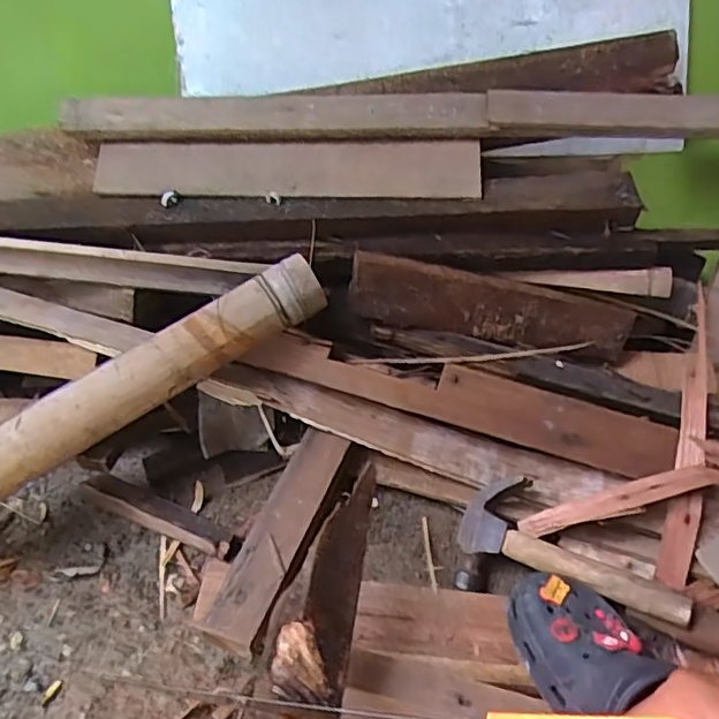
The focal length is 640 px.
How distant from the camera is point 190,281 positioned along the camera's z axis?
0.718 metres

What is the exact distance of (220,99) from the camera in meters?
0.734

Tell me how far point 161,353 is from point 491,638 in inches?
16.38

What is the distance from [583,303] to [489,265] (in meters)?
0.121

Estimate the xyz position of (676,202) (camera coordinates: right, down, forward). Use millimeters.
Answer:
(425, -210, 861)

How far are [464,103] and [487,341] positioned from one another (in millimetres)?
268

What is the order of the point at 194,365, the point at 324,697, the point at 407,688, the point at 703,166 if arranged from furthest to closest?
1. the point at 703,166
2. the point at 194,365
3. the point at 407,688
4. the point at 324,697

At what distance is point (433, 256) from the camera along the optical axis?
2.303 ft

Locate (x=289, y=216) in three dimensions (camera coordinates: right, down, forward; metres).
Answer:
(-0.077, -0.158, 0.709)

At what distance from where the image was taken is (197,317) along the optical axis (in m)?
0.644

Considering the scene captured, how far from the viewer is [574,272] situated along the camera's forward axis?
28.33 inches

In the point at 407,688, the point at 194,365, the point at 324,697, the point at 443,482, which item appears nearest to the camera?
the point at 324,697

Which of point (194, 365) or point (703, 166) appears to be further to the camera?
point (703, 166)

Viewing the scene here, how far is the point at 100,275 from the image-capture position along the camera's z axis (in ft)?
2.362

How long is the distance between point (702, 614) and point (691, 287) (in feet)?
1.204

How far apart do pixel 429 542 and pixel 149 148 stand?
0.544 meters

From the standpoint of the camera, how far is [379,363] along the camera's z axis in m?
0.718

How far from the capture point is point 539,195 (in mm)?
699

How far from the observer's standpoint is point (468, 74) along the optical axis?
2.414ft

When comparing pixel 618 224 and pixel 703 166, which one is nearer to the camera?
pixel 618 224

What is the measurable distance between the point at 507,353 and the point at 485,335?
0.105 feet

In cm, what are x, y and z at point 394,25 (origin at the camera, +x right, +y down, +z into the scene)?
(4.1, -38.5, 74.3)
